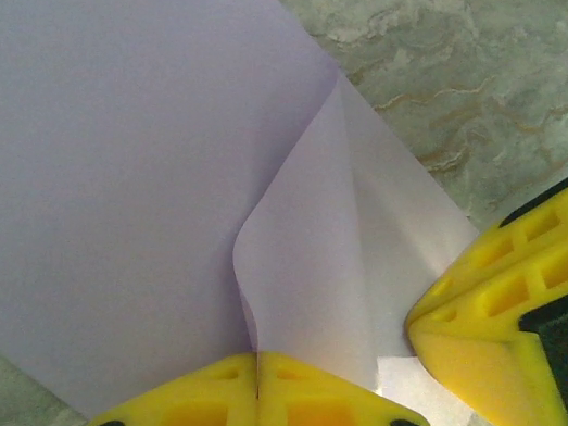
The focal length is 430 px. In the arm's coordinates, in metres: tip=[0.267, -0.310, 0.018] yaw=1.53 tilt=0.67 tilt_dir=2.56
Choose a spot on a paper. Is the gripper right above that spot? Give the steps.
Paper: at (104, 112)
Where the gripper would land: (249, 374)
Gap right in the image ~ -0.033 m
Gap up in the image ~ 0.056 m
Image right, in the arm's axes = (cos(yaw), sin(yaw)) = (cos(1.53), sin(1.53)) = (0.041, 0.999)
Image up, in the arm's axes = (-sin(yaw), cos(yaw)) = (-0.999, 0.041)
Move = gap right * image right + gap up * image up = -0.033 * (0.041, 0.999) + 0.056 * (-0.999, 0.041) = (-0.057, -0.031) m
New position = tip + move = (0.267, -0.310) + (-0.057, -0.031) = (0.210, -0.341) m
Length of the move = sqrt((-0.057)**2 + (-0.031)**2) = 0.065 m
Lined up (within 0.02 m)? 0.065 >= 0.02, so no
